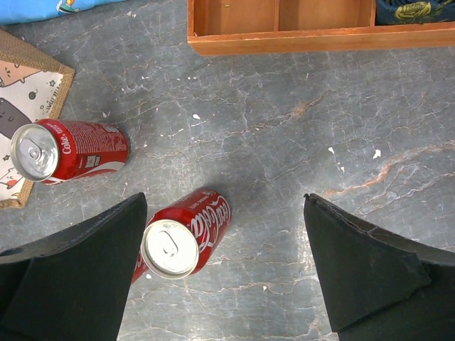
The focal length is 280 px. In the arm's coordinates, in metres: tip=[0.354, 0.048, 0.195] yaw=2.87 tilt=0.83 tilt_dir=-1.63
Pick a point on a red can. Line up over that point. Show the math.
Red can: at (181, 238)
Going straight down, the gripper lands at: (259, 173)
Gap right in the picture ≈ -0.053 m
Gap up in the picture ≈ -0.047 m
Picture right, in the arm's axes = (cos(yaw), sin(yaw)) = (cos(2.87), sin(2.87)) = (-0.963, 0.268)
Picture up, in the arm's axes = (-sin(yaw), cos(yaw)) = (-0.268, -0.963)
Move = gap right × picture right + gap up × picture up = -0.053 × (-0.963, 0.268) + (-0.047) × (-0.268, -0.963) = (0.064, 0.031) m
Goal = tip + move = (0.354, 0.048) + (0.064, 0.031) = (0.418, 0.079) m
Length of the move = √(0.064² + 0.031²) = 0.071 m
Lined up to begin with (within 0.02 m)? 0.071 ≥ 0.02, so no
